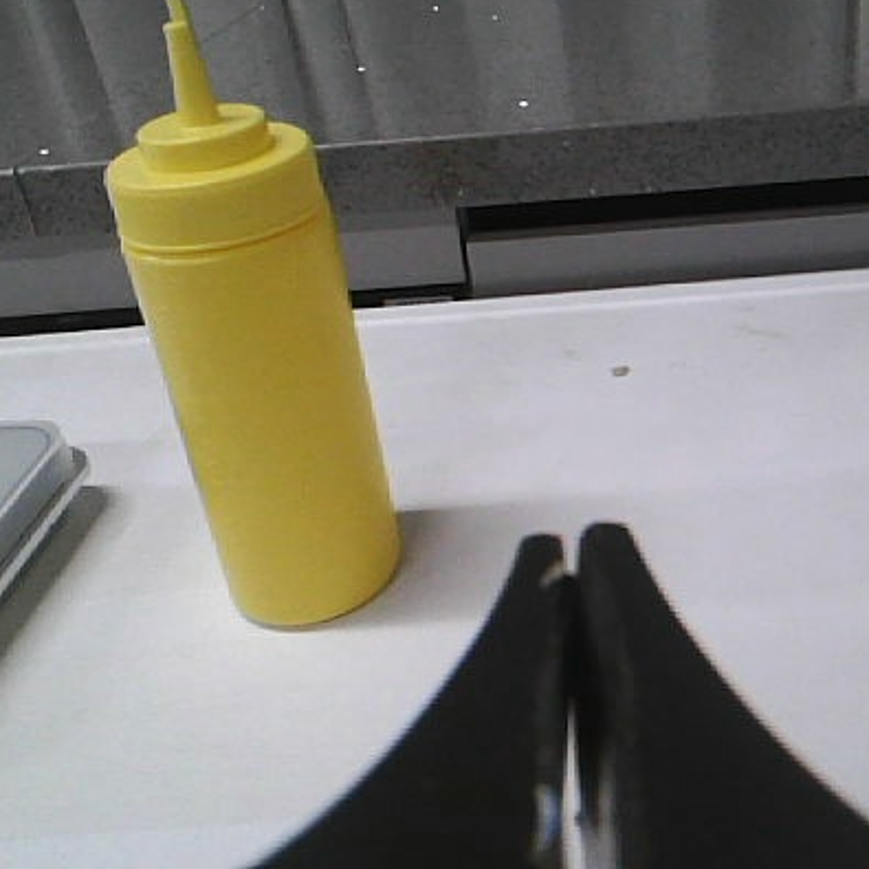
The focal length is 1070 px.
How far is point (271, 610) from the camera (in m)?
0.366
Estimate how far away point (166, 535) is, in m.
0.424
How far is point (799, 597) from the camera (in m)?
0.363
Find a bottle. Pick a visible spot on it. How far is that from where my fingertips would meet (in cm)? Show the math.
Where the fingertips would meet: at (595, 609), depth ~ 11.7 cm
Bottle: at (232, 251), depth ~ 30.9 cm
Forward = object depth - fingertip depth = 30.9 - 11.7 = 19.2 cm
Right of the fingertips ~ -10.3 cm
Down from the fingertips ~ -5.0 cm
Total distance = sqrt(forward**2 + right**2 + down**2) = sqrt(19.2**2 + (-10.3)**2 + (-5.0)**2) = 22.4 cm
